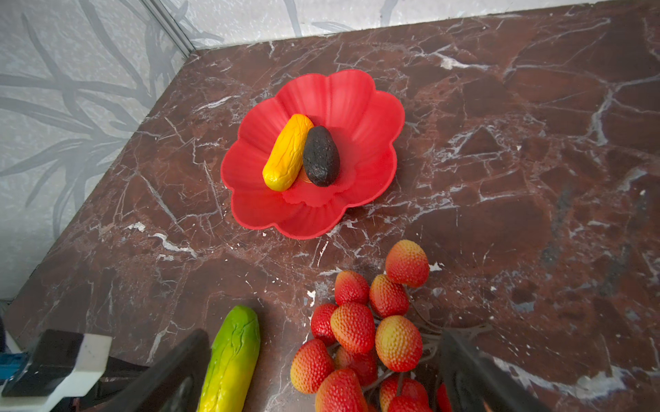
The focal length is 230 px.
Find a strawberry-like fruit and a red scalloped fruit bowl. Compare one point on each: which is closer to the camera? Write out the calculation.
Strawberry-like fruit: at (406, 262), depth ≈ 20.0 cm
Red scalloped fruit bowl: at (361, 113), depth ≈ 33.2 cm
Depths: 20.0 < 33.2
Answer: strawberry-like fruit
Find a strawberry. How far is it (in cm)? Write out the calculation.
Pixel: (388, 298)
Edges: (369, 297), (405, 292)
Apparent size = sqrt((405 - 369)^2 + (297 - 292)^2) = 36 px
Actual size ≈ 3.3 cm
Distance = focal length * actual size / apparent size = 230 * 3.3 / 36 = 21.1 cm
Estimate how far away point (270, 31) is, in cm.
57.3
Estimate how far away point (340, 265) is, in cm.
27.8
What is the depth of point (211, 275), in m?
0.330
